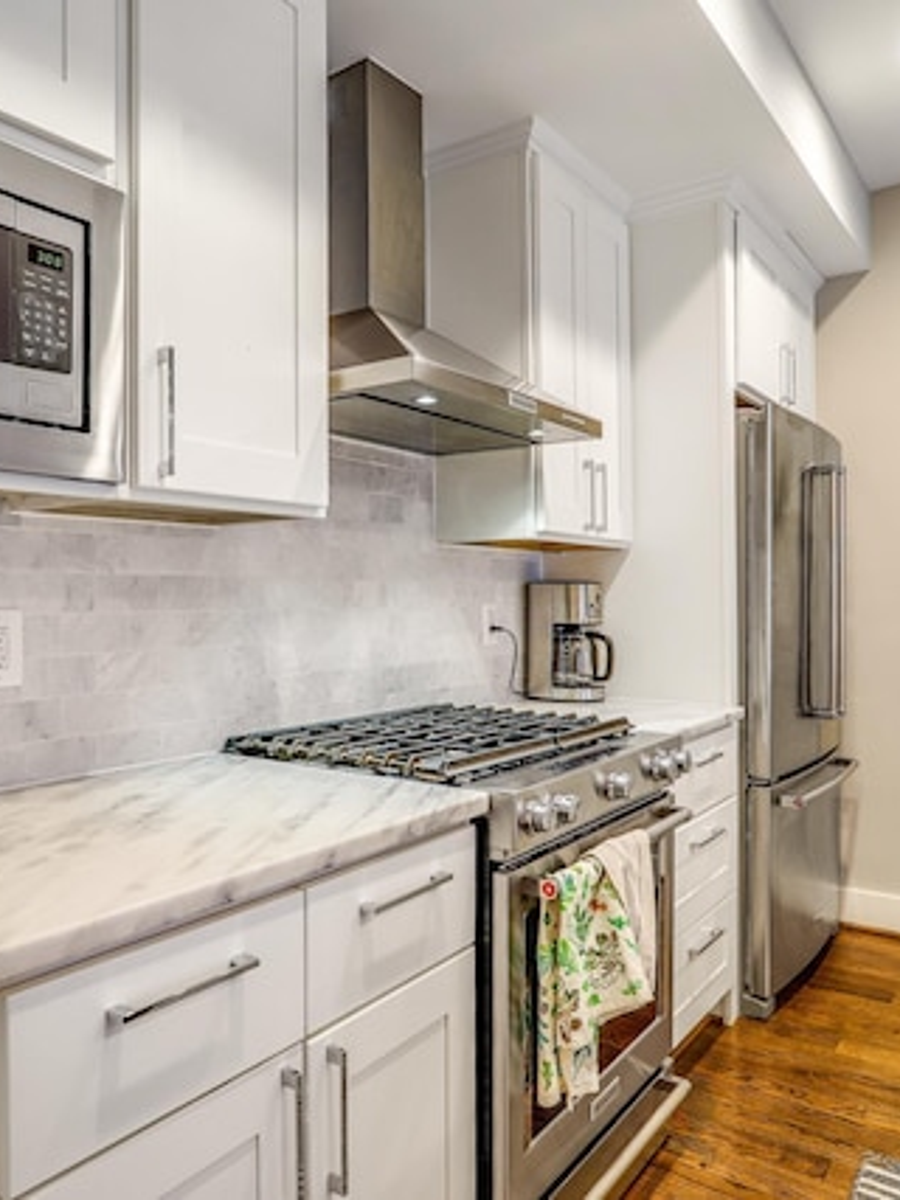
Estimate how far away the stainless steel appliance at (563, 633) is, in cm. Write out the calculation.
Endpoints: (567, 580), (567, 701)
Actual size ≈ 38.3 cm
Size in the image = 701 - 580 = 121 px
Focal length ≈ 910 px
Distance from the camera = focal length · actual size / size in the image = 910 · 38.3 / 121 = 288.0 cm
